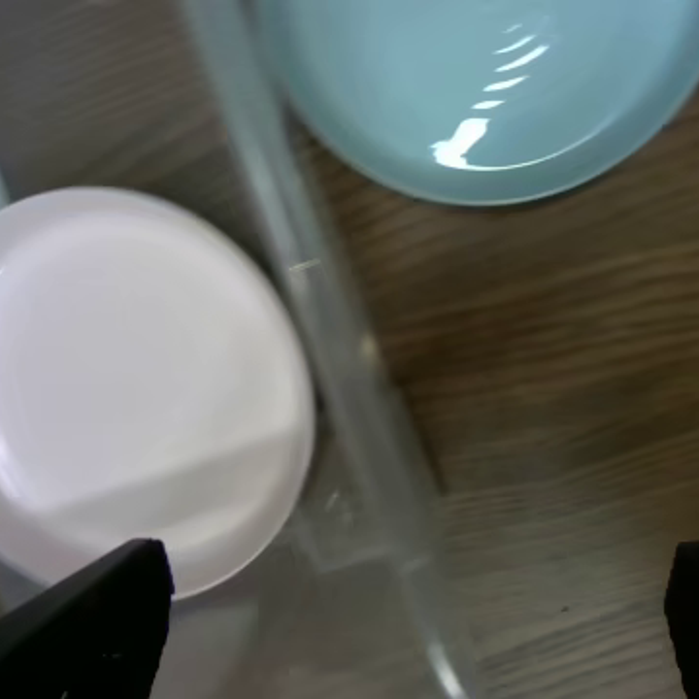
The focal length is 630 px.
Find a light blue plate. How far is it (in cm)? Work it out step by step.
Location: (480, 99)
Endpoints: (294, 102), (682, 102)
Apparent span = 682 − 294 = 388 px
Physical span ≈ 16.3 cm
Depth = focal length × physical span ÷ apparent span = 630 × 16.3 ÷ 388 = 26.5 cm
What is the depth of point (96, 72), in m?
0.285
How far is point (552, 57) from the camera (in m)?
0.261
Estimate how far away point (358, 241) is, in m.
0.285
